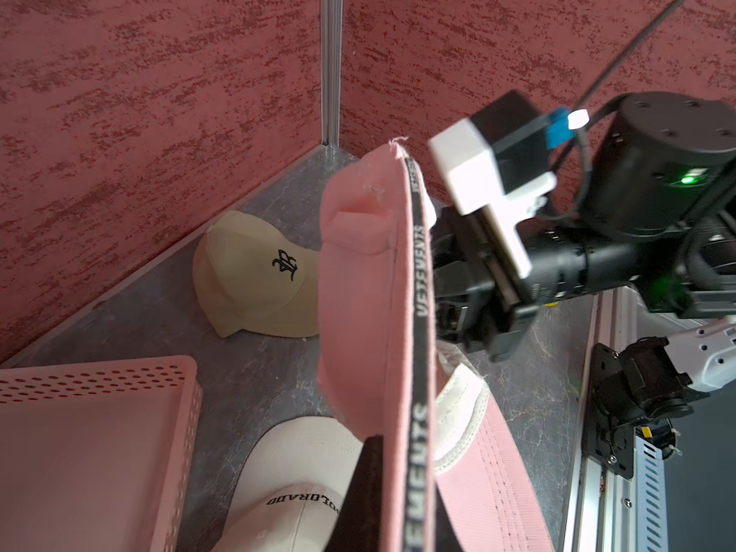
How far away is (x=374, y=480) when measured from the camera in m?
0.07

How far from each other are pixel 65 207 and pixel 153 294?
0.15 meters

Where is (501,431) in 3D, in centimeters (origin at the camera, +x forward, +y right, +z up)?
(17.6, 7.8, -8.5)

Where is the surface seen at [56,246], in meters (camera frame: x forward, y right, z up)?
(0.450, -0.415, 0.037)

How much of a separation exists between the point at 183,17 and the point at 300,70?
10.44 inches

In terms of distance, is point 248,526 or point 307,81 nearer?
point 248,526

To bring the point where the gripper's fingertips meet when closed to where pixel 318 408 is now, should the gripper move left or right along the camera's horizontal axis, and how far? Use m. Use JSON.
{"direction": "left", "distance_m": 0.075}

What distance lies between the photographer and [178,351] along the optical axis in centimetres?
47.0

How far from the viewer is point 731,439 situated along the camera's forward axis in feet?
1.51

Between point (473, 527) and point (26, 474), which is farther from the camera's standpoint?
point (26, 474)

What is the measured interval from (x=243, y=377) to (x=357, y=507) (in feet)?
1.43

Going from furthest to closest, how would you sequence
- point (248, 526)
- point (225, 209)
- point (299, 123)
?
point (299, 123) > point (225, 209) > point (248, 526)

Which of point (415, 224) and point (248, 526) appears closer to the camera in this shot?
point (415, 224)

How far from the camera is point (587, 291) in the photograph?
206mm

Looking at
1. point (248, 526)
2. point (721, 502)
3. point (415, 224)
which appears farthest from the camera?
point (721, 502)

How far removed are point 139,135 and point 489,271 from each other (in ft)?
1.72

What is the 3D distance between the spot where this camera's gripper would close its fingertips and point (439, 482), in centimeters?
6.3

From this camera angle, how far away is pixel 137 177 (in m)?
0.49

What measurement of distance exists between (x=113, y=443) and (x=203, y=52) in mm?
514

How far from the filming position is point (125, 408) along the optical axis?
414 millimetres

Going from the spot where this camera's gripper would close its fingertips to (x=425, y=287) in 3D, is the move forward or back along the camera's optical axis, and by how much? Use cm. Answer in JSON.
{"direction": "back", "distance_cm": 1.9}

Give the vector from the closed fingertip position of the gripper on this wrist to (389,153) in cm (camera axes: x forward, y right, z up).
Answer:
(3.5, 0.2, 9.8)

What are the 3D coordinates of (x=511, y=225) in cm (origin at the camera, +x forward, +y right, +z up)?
(15.7, 7.6, 2.5)

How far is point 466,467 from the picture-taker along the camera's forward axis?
15.7cm

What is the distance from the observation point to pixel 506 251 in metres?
0.18

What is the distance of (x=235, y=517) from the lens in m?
0.36

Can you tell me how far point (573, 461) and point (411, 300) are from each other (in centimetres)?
52.0
